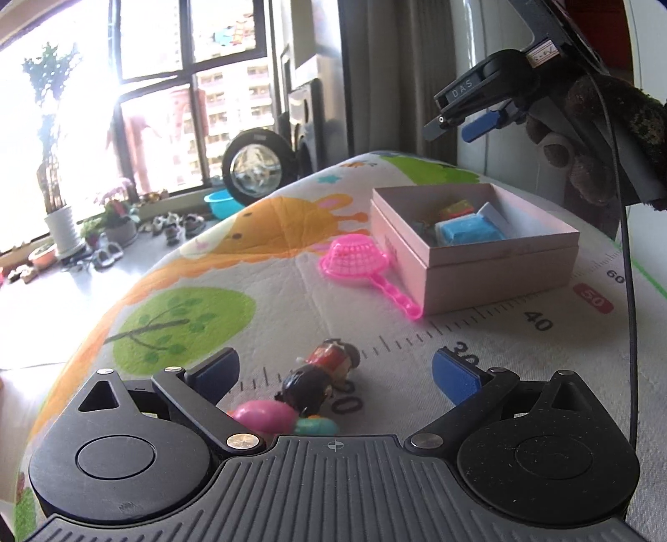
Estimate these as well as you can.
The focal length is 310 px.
Q: From this vantage point, how far off is the pink box at x=500, y=259?
A: 25.1 cm.
Q: So how far away from us is point x=201, y=152 in this picture?
A: 221.3 cm.
Q: How far is point x=184, y=264 from me, looking through this camera?
A: 39.5 cm.
Q: i need the depth for the counter at x=249, y=271
A: 36.9 cm.
Q: Give me the range from the camera to point x=439, y=506.
A: 4.1 cm.
